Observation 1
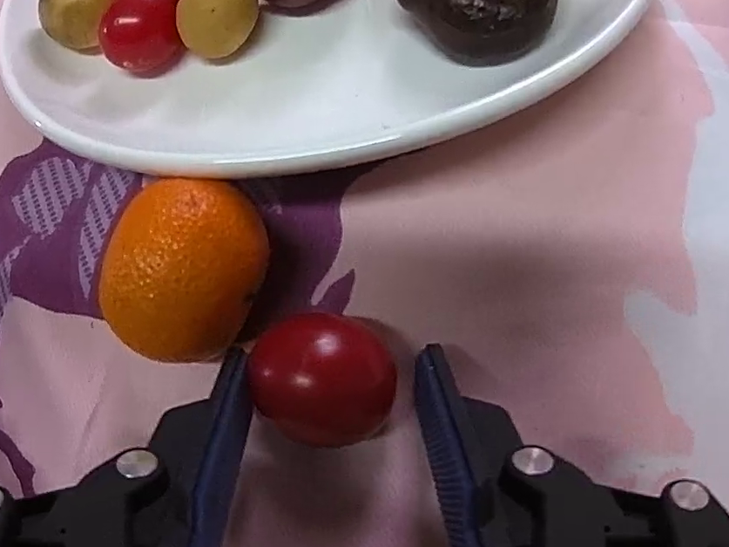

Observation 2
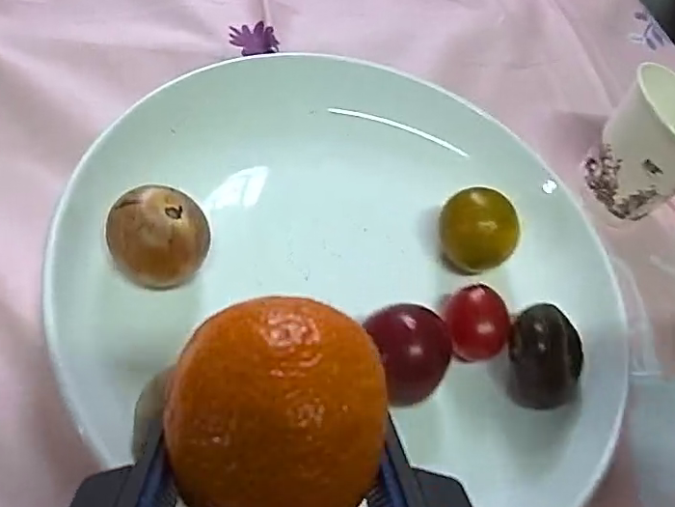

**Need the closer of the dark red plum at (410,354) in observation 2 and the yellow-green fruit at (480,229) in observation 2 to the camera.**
the dark red plum

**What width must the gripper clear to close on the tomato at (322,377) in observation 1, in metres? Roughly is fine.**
~0.03 metres

